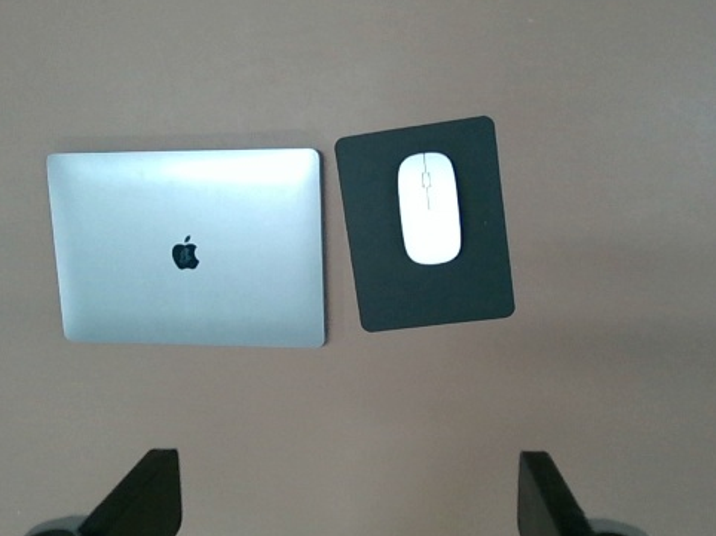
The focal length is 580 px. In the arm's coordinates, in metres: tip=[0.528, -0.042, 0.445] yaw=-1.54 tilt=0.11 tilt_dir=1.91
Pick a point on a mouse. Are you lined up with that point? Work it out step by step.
Mouse: pixel (425, 175)
Spot straight below the gripper: (419, 271)
Error right in the image ≈ 0.008 m
Error up in the image ≈ 0.099 m
Image right, in the arm's axes = (cos(yaw), sin(yaw)) = (cos(-1.54), sin(-1.54)) = (0.031, -1.000)
Image up, in the arm's axes = (-sin(yaw), cos(yaw)) = (1.000, 0.031)
Move = error right · image right + error up · image up = 0.008 · (0.031, -1.000) + 0.099 · (1.000, 0.031) = (0.099, -0.005) m
Goal = tip + move = (0.528, -0.042) + (0.099, -0.005) = (0.627, -0.047) m
Distance to move = √(0.099² + (-0.005)²) = 0.099 m
Lined up (within 0.02 m)? 0.099 ≥ 0.02, so no
